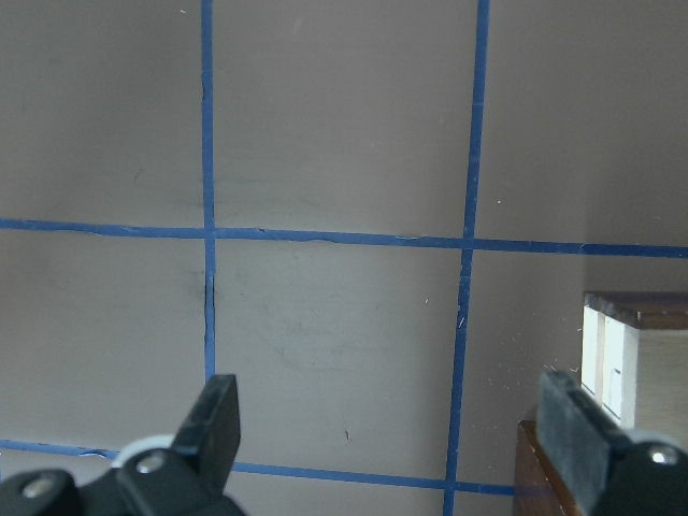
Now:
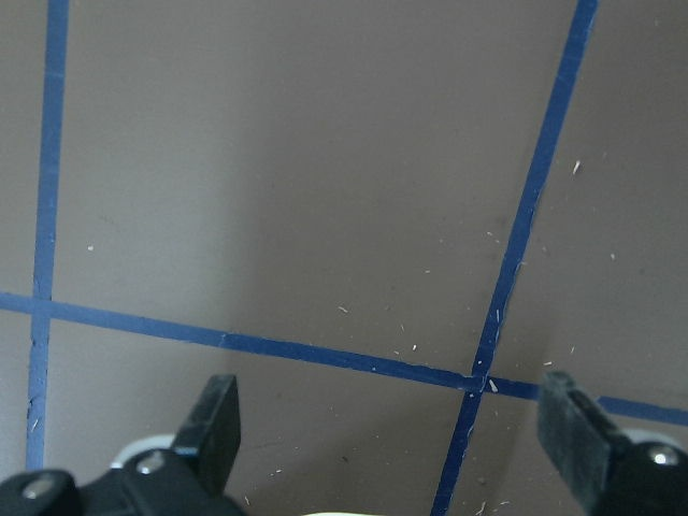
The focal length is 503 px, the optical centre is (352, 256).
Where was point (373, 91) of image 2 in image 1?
[665, 84]
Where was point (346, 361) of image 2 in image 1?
[661, 252]
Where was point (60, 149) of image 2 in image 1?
[481, 147]
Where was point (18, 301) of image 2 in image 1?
[453, 242]
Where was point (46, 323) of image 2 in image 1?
[470, 253]
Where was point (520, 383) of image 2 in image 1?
out of view
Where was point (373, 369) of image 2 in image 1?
[679, 255]
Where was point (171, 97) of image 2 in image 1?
[545, 106]
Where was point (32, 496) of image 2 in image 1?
on the gripper
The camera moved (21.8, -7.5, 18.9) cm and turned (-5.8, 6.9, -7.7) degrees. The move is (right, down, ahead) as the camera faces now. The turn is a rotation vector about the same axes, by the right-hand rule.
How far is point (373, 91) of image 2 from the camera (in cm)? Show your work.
Same point in image 1: (665, 84)
Lens distortion: small
Without the rotation = (665, 84) rotated by (5.8, -6.9, 7.7) degrees = (618, 78)
Disparity in x = 618 − 373 = 245 px
Pixels from centre = 618 − 352 = 266 px
Depth = (focal length × move right − pixels from centre × move ahead) ÷ disparity = (503 × 21.8 − 266 × 18.9) ÷ 245 = (10965.4 − 5027.4) ÷ 245 = 5938 ÷ 245 = 24.2 cm
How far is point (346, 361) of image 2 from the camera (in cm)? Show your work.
Same point in image 1: (661, 252)
Lens distortion: small
Without the rotation = (661, 252) rotated by (5.8, -6.9, 7.7) degrees = (585, 238)
Disparity in x = 585 − 346 = 239 px
Pixels from centre = 585 − 352 = 233 px
Depth = (focal length × move right − pixels from centre × move ahead) ÷ disparity = (503 × 21.8 − 233 × 18.9) ÷ 239 = (10965.4 − 4403.7) ÷ 239 = 6561.7 ÷ 239 = 27.5 cm
